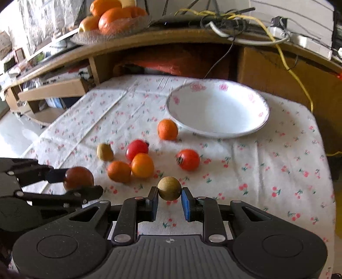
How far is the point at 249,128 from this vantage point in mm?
240

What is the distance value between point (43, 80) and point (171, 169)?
2.317 ft

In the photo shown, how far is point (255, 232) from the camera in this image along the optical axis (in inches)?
1.98

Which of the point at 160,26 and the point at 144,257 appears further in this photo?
the point at 160,26

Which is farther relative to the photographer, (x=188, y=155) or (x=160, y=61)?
(x=160, y=61)

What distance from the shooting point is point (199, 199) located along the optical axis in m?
0.10

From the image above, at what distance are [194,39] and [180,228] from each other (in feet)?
1.17

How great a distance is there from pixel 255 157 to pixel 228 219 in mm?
158

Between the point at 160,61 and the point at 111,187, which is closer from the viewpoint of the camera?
the point at 111,187

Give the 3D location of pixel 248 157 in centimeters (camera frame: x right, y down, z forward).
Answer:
(11.2, 2.4, 21.5)

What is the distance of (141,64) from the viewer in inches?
16.91

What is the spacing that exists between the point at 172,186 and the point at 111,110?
26.2 cm

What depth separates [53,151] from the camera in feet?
0.83

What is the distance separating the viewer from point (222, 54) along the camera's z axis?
19.99 inches

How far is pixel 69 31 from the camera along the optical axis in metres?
0.51

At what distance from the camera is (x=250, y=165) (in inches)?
8.02

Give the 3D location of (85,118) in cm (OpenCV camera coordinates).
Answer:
(-19.2, -5.0, 32.4)
